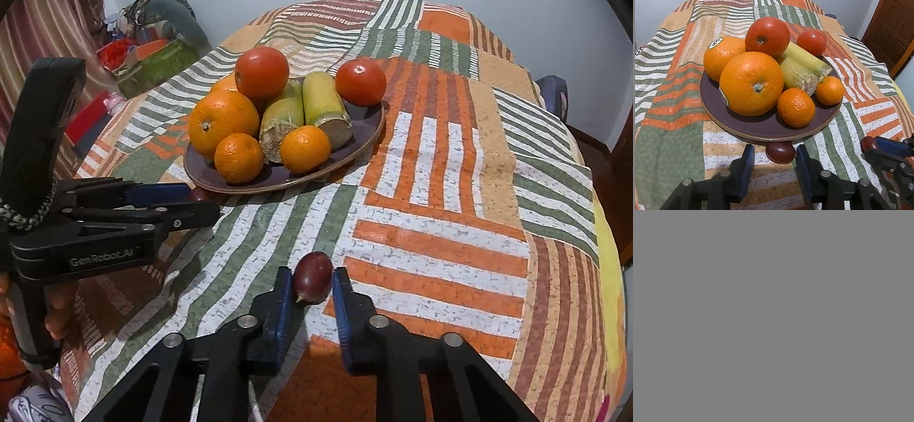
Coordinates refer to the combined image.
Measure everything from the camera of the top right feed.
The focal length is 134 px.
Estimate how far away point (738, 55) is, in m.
0.111
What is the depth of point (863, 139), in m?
0.132
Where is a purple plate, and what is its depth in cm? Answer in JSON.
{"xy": [754, 126], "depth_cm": 13.0}
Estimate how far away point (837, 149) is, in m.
0.131
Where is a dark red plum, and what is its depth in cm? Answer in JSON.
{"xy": [780, 154], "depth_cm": 11.2}
